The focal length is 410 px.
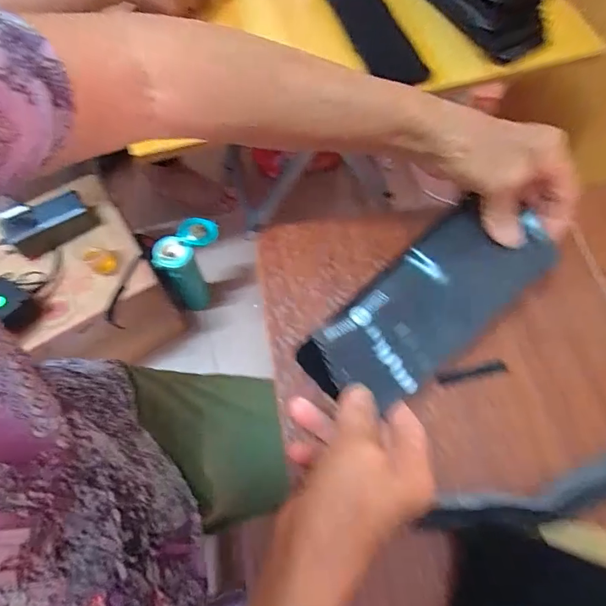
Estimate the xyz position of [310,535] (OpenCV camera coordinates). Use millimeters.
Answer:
(4, 106, 187)

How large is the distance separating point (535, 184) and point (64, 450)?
1.111 ft

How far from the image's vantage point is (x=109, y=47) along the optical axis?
0.240 metres

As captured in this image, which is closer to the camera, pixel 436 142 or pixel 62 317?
pixel 436 142

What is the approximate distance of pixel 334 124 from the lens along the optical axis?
270 millimetres

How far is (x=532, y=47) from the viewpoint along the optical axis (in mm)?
520

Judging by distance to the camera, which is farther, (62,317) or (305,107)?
(62,317)

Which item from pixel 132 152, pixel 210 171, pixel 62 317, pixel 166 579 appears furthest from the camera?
pixel 210 171

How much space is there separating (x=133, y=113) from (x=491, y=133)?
0.227 metres

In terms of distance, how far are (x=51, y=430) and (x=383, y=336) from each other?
0.212 m

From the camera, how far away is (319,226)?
36.8 centimetres

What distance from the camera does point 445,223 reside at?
0.329 meters

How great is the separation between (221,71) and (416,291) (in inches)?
7.85

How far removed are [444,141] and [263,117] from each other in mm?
119

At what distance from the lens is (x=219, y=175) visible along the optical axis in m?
0.975

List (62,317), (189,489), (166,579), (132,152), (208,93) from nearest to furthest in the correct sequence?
(208,93) < (166,579) < (189,489) < (132,152) < (62,317)

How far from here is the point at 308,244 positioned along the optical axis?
1.217 feet

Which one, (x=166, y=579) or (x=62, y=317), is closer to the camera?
(x=166, y=579)

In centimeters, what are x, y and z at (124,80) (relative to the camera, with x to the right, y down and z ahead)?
(-10.7, -13.3, 24.2)

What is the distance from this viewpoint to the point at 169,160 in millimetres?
941

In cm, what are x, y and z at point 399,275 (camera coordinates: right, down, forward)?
(7.3, -2.1, 30.8)

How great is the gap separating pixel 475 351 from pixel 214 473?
0.839 feet

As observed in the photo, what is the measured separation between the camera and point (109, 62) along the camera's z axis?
24.0 centimetres
